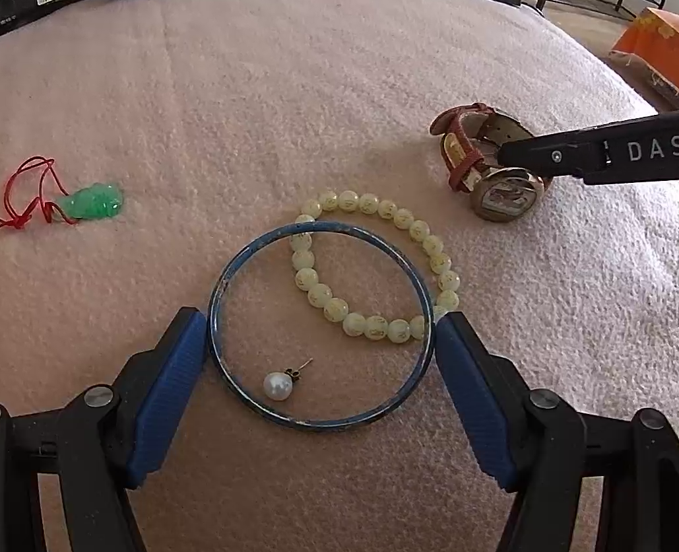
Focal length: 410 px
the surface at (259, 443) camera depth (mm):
108
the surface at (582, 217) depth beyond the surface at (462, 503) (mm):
71
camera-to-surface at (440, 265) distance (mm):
144
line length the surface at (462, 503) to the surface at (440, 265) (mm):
83
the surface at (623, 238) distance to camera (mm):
177
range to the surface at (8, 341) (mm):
103
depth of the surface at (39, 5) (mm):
207
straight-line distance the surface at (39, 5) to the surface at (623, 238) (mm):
444
